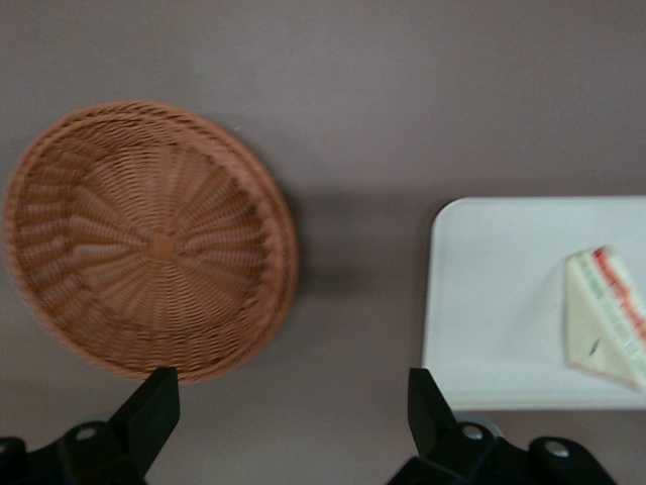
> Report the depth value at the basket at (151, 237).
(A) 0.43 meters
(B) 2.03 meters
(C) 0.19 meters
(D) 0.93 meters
(A) 0.43 meters
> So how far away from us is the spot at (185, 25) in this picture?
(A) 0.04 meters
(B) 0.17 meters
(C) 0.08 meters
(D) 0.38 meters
(D) 0.38 meters
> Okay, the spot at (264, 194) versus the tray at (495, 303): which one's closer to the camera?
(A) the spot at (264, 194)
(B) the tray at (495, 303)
(A) the spot at (264, 194)
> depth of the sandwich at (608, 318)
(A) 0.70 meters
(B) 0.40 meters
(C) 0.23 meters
(B) 0.40 meters
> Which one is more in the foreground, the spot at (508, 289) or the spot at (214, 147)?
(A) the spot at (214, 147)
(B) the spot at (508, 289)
(A) the spot at (214, 147)
